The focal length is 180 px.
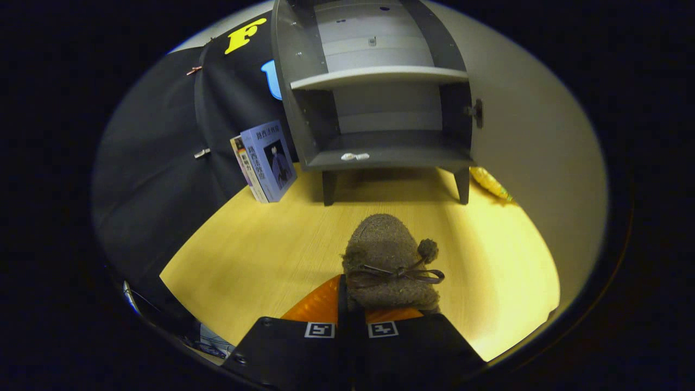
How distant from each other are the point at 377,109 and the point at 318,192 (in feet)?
1.19

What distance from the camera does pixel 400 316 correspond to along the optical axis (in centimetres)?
7.7

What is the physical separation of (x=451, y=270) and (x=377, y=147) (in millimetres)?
326

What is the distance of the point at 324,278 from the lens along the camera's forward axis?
273mm

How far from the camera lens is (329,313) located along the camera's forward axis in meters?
0.08

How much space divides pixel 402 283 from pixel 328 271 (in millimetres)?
207

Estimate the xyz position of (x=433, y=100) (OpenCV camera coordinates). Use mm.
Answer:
(262, -377, 436)

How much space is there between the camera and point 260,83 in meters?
0.54

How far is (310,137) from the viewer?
0.35 meters

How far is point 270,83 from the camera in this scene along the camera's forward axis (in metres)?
0.53

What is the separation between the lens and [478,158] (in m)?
0.25

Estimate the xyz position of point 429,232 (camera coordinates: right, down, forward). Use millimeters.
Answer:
(148, 66, 314)

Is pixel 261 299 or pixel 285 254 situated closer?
pixel 261 299

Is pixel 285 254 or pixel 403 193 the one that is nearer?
pixel 285 254

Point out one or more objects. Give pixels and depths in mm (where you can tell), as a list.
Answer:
- grey shoe cabinet (304, 82): 244 mm
- dark bottom shelf (402, 157): 318 mm
- wooden table (255, 254): 339 mm
- yellow packet (491, 183): 336 mm
- brown fuzzy shoe (386, 253)
- small white scrap (352, 156): 348 mm

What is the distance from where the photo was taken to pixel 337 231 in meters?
0.36

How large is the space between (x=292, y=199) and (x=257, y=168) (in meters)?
0.14

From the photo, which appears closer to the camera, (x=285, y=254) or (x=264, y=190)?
(x=285, y=254)
